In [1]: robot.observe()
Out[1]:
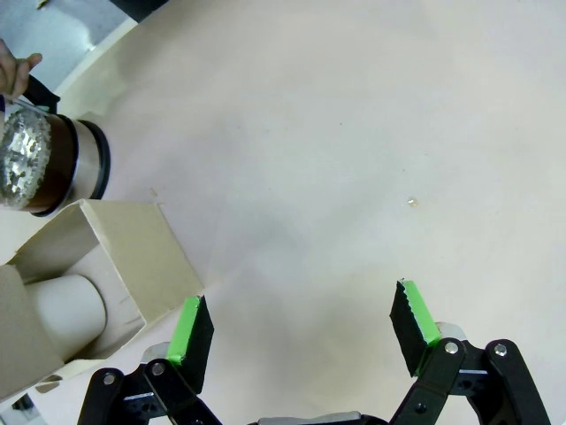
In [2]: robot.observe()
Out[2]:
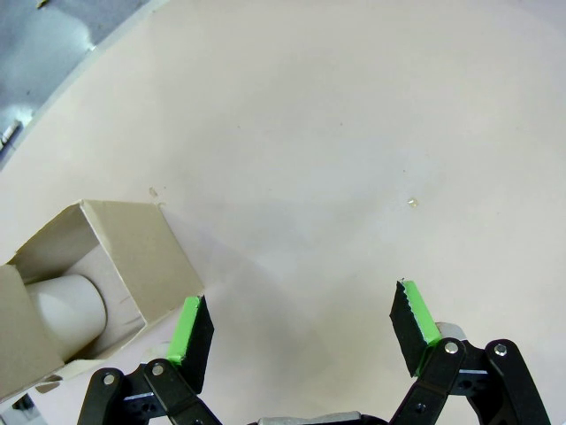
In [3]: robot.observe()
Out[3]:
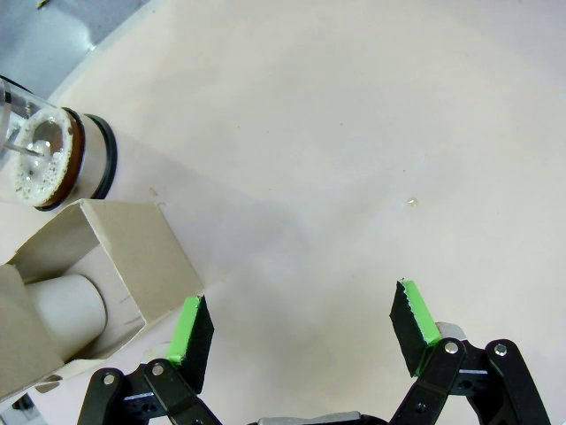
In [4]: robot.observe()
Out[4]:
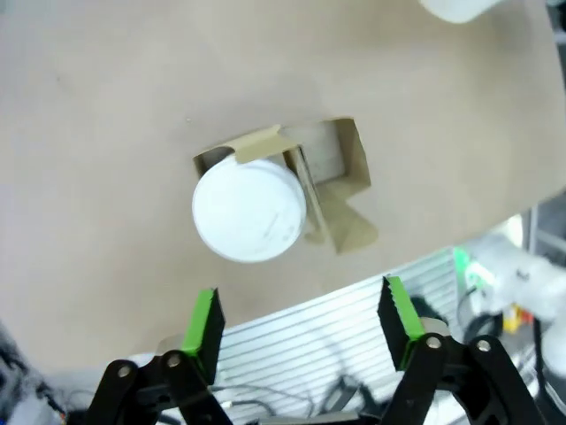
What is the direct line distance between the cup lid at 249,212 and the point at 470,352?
182 millimetres
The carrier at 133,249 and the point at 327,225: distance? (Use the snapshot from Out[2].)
137 millimetres
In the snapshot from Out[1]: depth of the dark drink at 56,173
210 millimetres
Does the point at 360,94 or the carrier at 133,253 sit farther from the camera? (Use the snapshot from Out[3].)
the point at 360,94
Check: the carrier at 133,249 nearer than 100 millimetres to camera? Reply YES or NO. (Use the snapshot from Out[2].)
NO
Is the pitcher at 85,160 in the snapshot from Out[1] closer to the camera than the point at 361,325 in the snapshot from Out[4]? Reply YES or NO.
YES
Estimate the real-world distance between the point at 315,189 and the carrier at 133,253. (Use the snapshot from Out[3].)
136 millimetres
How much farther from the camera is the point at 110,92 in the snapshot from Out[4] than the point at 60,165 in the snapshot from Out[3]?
149 millimetres
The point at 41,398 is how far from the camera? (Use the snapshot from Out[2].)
270 millimetres
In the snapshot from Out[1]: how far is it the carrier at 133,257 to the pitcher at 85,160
115 millimetres
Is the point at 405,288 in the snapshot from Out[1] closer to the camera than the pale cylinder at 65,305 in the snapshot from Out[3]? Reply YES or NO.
YES
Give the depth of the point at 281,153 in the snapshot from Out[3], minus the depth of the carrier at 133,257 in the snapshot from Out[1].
59 millimetres
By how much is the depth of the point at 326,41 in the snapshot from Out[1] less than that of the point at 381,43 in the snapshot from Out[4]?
149 millimetres
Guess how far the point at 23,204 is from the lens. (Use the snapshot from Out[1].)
196 millimetres
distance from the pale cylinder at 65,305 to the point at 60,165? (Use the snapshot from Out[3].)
113 millimetres
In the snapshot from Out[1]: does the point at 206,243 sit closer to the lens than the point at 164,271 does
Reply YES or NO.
NO
